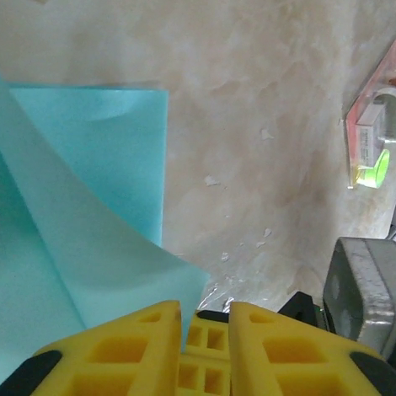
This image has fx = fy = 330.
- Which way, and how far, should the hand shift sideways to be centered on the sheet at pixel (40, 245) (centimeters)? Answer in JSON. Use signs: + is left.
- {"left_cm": 5.7}
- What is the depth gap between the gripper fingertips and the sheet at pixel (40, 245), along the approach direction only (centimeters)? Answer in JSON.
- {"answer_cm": 2.5}
